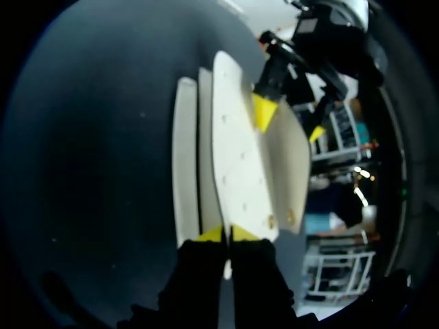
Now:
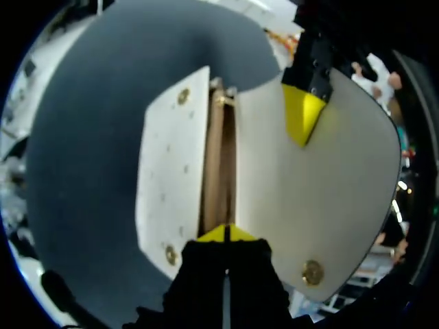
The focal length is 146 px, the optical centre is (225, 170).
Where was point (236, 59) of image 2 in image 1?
[246, 59]
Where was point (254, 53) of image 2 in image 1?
[254, 55]
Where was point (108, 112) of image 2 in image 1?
[134, 86]
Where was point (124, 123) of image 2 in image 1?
[163, 106]
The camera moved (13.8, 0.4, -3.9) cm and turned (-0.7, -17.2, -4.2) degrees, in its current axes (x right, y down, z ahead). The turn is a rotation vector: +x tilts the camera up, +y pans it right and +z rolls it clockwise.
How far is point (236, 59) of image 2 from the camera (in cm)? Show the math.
Same point in image 1: (246, 59)
Lens distortion: too large to triangulate
Depth by eye ~ 31.0 cm
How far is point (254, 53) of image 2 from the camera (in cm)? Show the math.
Same point in image 1: (254, 55)
Lens distortion: too large to triangulate
Depth by eye ~ 35.6 cm
